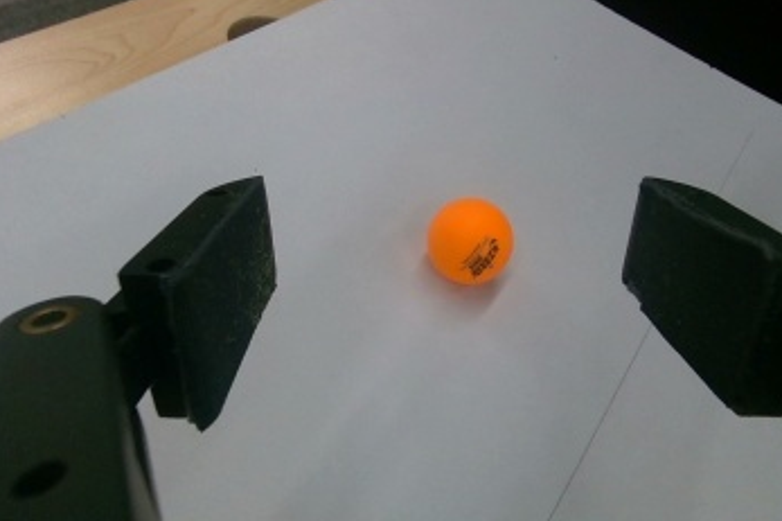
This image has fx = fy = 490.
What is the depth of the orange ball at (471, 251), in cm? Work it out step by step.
Real span: about 3.9 cm
Edges: (471, 197), (471, 283)
Span in the image = 283 - 197 = 86 px
Distance from the camera = focal length * real span / span in the image = 490 * 3.9 / 86 = 22.2 cm
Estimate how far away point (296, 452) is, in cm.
18.3
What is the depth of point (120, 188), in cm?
23.5
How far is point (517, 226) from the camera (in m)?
0.27
